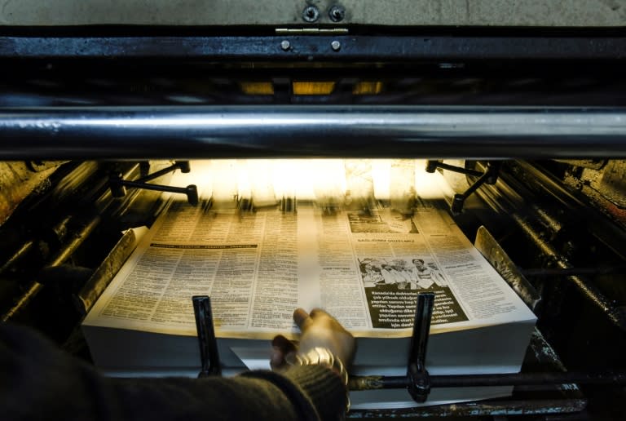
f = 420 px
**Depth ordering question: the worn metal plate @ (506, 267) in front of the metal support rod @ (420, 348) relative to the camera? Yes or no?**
No

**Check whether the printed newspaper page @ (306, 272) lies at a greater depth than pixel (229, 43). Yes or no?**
Yes

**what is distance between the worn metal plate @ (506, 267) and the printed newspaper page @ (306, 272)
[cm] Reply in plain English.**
Best guess: 30.4 cm.

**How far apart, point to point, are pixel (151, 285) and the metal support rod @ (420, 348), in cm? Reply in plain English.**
About 38.9 cm.

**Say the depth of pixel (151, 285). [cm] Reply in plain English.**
Looks like 62.3 cm.

